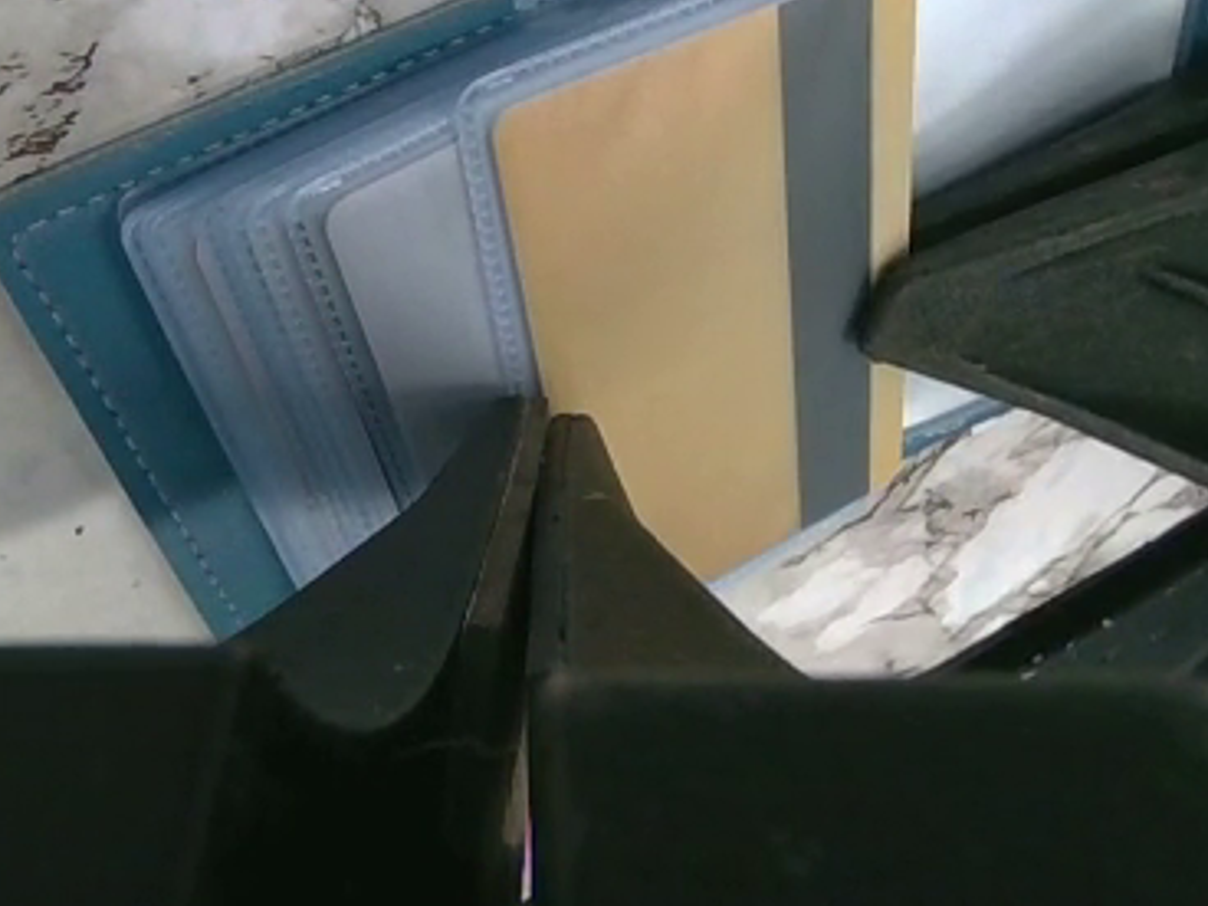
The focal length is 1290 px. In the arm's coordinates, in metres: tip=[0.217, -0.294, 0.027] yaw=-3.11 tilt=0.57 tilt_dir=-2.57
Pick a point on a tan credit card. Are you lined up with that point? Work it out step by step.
Tan credit card: at (661, 270)
Where the gripper would land: (467, 361)
Error right in the image ≈ 0.018 m
Error up in the image ≈ 0.015 m
Image right, in the arm's axes = (cos(yaw), sin(yaw)) = (cos(-3.11), sin(-3.11)) = (-1.000, -0.032)
Image up, in the arm's axes = (-sin(yaw), cos(yaw)) = (0.032, -1.000)
Move = error right × image right + error up × image up = 0.018 × (-1.000, -0.032) + 0.015 × (0.032, -1.000) = (-0.018, -0.016) m
New position = tip + move = (0.217, -0.294) + (-0.018, -0.016) = (0.199, -0.310) m
Distance to move = √((-0.018)² + (-0.016)²) = 0.024 m
Lined up (within 0.02 m)? 0.024 ≥ 0.02, so no
